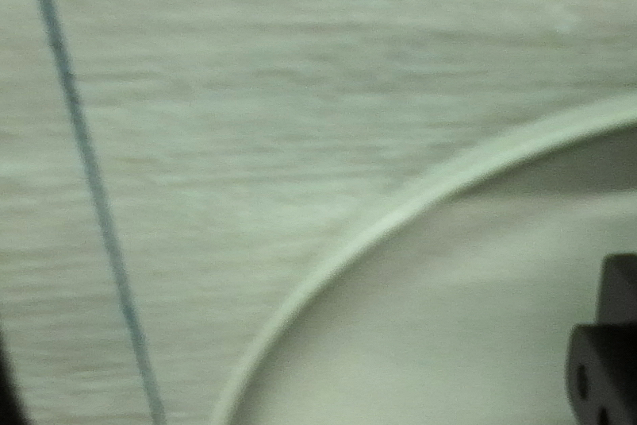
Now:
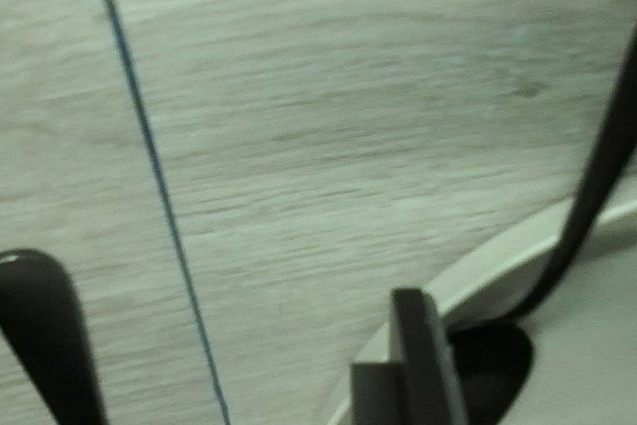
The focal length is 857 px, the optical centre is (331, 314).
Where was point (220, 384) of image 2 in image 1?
[132, 305]
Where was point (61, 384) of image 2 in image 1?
out of view
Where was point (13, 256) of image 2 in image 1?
out of view
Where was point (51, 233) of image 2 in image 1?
out of view
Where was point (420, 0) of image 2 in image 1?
out of view
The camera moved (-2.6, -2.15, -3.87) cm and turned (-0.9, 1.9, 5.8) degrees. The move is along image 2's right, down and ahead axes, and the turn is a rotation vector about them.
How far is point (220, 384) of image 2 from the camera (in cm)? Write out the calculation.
Same point in image 1: (132, 305)
Lens distortion: small
Corrected for the turn = (132, 305) rotated by (0.9, -1.9, -5.8) degrees = (101, 313)
Parallax in x = 101 − 220 = -119 px
Pixels from centre = 101 − 331 = -230 px
Depth = (focal length × move right − pixels from centre × move ahead) / parallax = (857 × (-2.6) − (-230) × (-3.87)) / (-119) = (-2228.2 − 890.1) / (-119) = -3118.3 / (-119) = 26.2 cm
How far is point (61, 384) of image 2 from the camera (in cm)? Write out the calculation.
Same point in image 1: out of view, so can't triangulate
Depth by eye ≈ 24.3 cm
